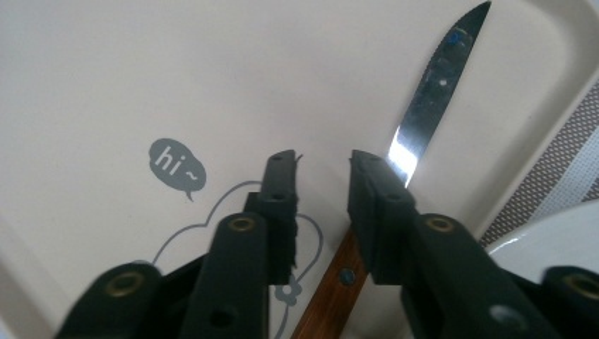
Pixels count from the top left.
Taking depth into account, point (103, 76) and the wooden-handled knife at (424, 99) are 15.4 cm apart.
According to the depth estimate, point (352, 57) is 14.6 cm from the camera.
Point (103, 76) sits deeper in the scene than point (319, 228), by 2.5 cm.
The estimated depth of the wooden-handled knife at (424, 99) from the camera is 13.3 cm.
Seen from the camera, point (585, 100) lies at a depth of 13.7 cm.
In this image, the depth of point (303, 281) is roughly 12.1 cm.
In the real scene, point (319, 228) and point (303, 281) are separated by 2.2 cm, point to point.
